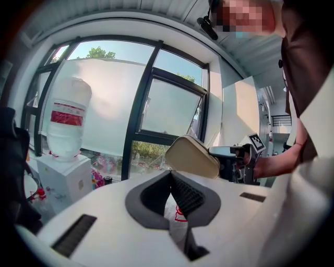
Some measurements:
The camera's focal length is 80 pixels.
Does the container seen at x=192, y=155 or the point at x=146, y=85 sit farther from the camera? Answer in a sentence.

Between the container seen at x=192, y=155 and the point at x=146, y=85, the one lying at greater depth is the point at x=146, y=85.

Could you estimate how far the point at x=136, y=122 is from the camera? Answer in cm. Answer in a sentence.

Seen from the camera, the point at x=136, y=122 lies at a depth of 80.2 centimeters.

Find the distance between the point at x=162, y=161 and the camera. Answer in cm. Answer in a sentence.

The point at x=162, y=161 sits 108.6 centimeters from the camera.

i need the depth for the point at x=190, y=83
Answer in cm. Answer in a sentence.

The camera depth at the point at x=190, y=83 is 104.7 centimeters.

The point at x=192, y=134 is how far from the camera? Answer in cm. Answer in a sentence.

The point at x=192, y=134 has a depth from the camera of 127.1 centimeters.

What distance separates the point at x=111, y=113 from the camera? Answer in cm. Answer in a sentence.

The z-distance from the camera to the point at x=111, y=113 is 78.8 centimeters.

